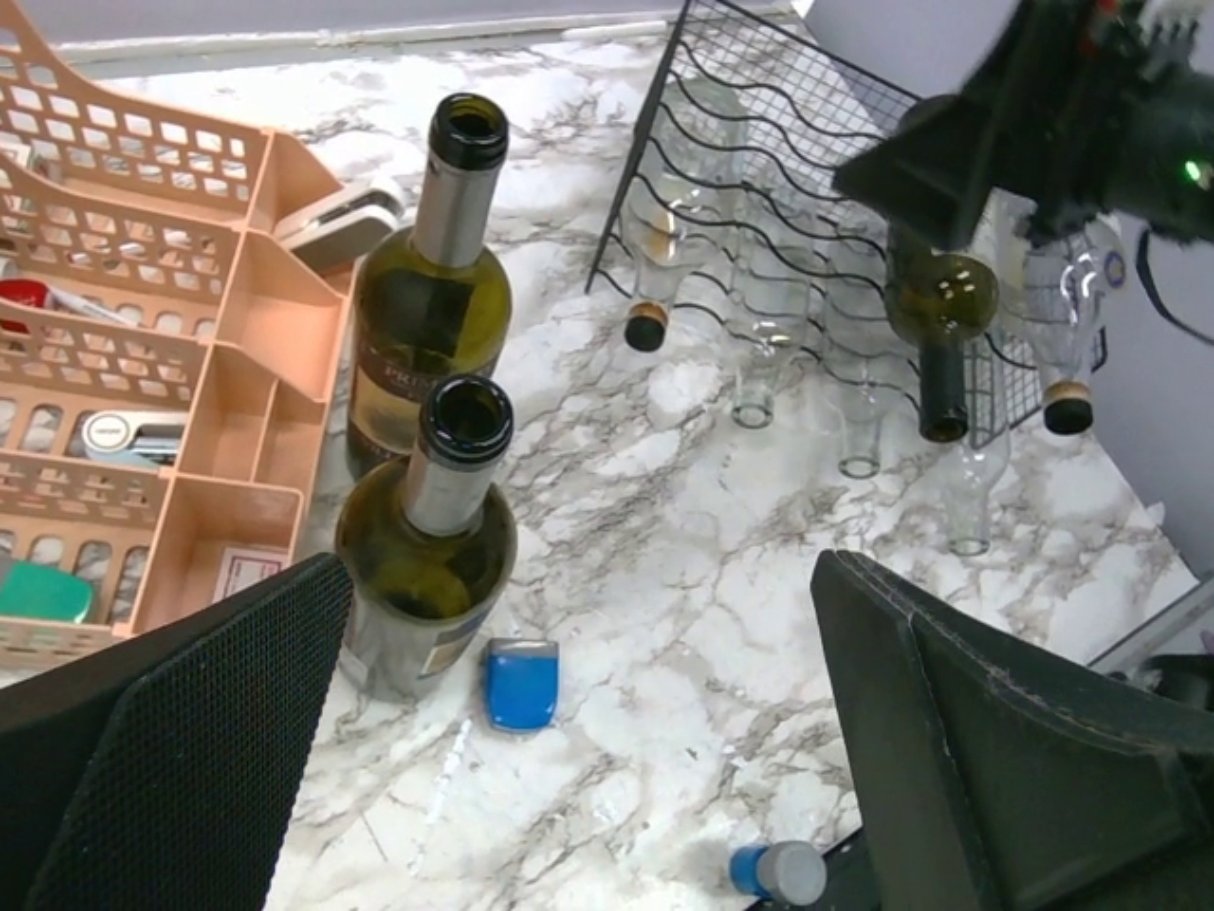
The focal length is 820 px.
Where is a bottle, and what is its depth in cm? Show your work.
Pixel: (431, 276)
Endpoints: (356, 283), (511, 290)
Apparent span = √((511 − 356)² + (290 − 283)²) = 155 px
Physical span ≈ 7.0 cm
Depth = focal length × physical span / apparent span = 820 × 7.0 / 155 = 37.0 cm
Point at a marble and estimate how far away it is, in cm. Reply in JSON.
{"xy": [681, 511], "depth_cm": 59.5}
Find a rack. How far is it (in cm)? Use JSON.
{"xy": [129, 223], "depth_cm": 47.9}
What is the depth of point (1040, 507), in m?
0.710
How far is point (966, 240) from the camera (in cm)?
34.8
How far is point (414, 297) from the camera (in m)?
0.359
